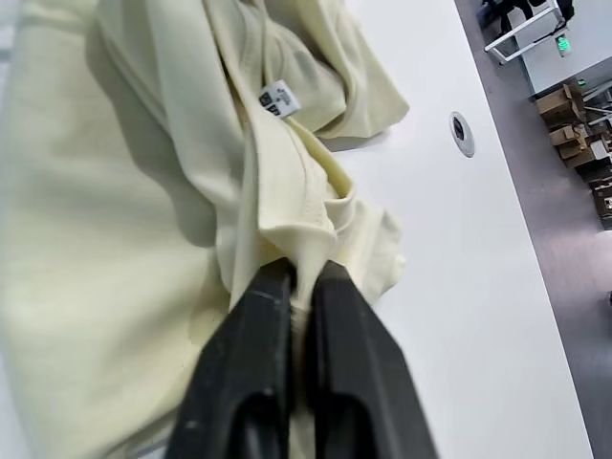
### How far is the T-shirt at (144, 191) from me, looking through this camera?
Approximately 11.8 centimetres.

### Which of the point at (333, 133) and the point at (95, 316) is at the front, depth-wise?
The point at (95, 316).

